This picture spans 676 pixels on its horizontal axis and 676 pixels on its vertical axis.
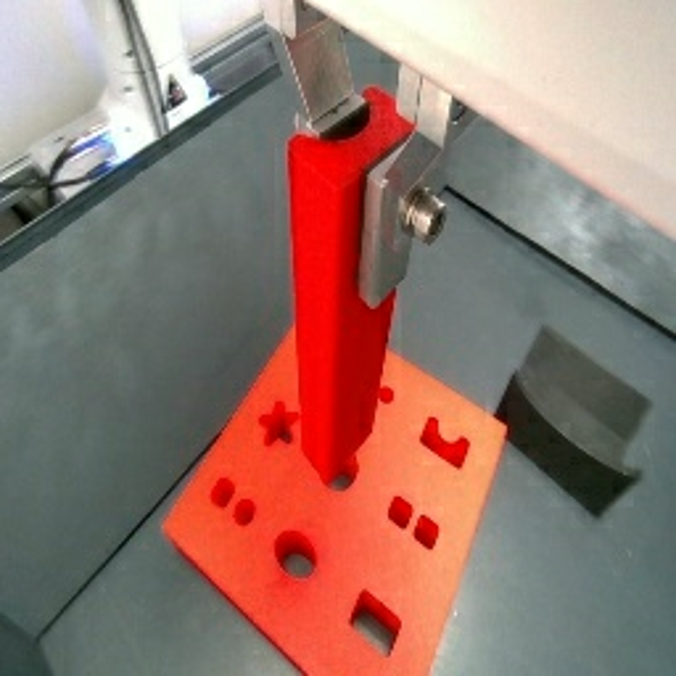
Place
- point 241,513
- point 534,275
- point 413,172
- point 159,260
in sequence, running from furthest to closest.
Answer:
point 534,275 > point 159,260 > point 241,513 > point 413,172

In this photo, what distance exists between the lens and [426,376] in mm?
422

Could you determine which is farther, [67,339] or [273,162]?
[273,162]

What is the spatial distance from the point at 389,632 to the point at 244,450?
175 millimetres

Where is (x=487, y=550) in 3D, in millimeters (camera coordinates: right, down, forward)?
(149, 150, 391)

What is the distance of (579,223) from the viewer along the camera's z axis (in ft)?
1.78

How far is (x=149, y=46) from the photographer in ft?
1.63

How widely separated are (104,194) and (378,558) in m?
0.37

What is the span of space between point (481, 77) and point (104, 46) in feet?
1.89

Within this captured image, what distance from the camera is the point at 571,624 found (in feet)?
1.18

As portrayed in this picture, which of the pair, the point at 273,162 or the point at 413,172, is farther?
the point at 273,162

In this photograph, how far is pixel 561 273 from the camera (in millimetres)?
555

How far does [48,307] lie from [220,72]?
734 millimetres

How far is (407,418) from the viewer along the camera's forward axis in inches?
15.79

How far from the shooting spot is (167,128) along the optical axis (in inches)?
21.61

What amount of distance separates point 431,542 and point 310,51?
0.33 m

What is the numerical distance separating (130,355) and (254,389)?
12.0 cm

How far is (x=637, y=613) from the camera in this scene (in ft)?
1.19

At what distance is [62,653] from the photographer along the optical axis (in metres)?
0.35

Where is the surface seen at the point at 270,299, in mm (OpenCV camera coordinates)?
(-68, -35, 474)

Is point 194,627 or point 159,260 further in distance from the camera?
point 159,260

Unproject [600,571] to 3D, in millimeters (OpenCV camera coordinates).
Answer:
(252, 161, 381)

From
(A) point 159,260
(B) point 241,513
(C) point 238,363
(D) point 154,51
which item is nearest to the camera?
(B) point 241,513
